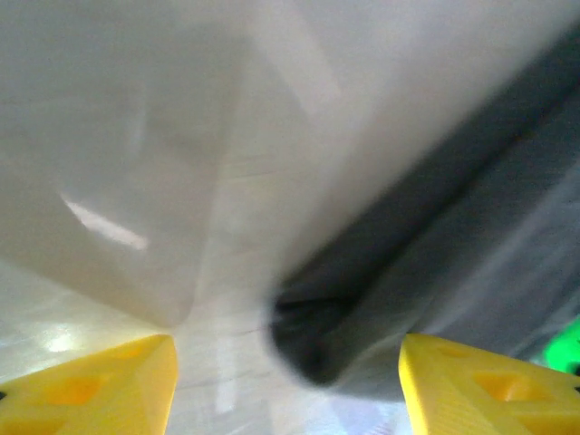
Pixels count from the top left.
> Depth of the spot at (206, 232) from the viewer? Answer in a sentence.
In this image, the depth of the spot at (206, 232) is roughly 74mm.
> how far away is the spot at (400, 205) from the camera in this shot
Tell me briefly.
The spot at (400, 205) lies at roughly 97mm from the camera.
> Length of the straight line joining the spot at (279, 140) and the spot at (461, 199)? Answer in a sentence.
Going straight from the spot at (279, 140) to the spot at (461, 199) covers 63mm.
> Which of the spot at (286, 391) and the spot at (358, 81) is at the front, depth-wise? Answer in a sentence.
When the spot at (286, 391) and the spot at (358, 81) are compared by distance to the camera, the closer is the spot at (358, 81).
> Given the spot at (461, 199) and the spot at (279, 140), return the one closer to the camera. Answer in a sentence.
Between the spot at (461, 199) and the spot at (279, 140), the lens is nearest to the spot at (279, 140).
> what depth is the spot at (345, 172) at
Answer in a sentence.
The spot at (345, 172) has a depth from the camera of 81mm.
